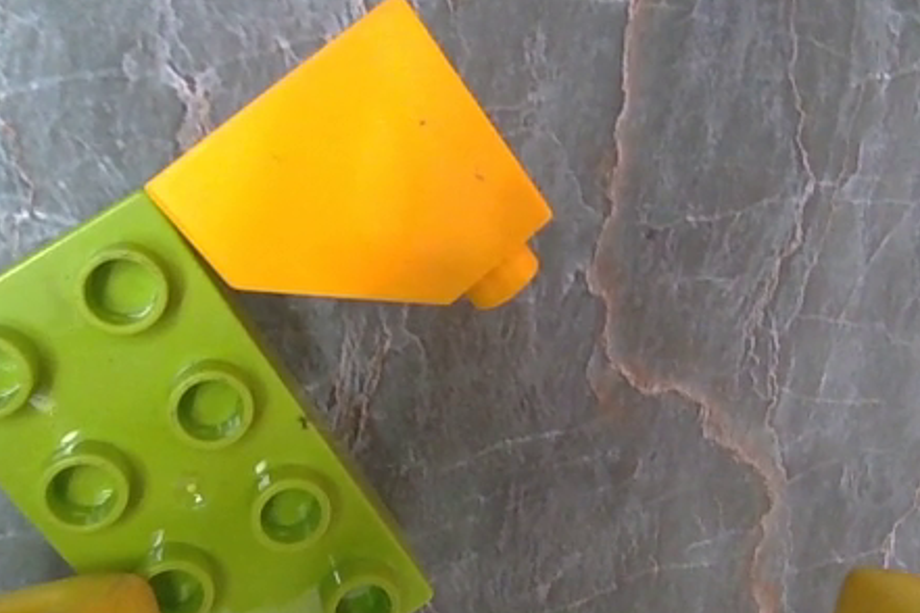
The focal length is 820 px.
Which way would a fan aimed from the green lego at x=99, y=374 at the orange lego at x=364, y=182 push the air, right or left as seen by the camera?
right
Which half of the photo could you skip when looking for the green lego at x=99, y=374, left or right?
right
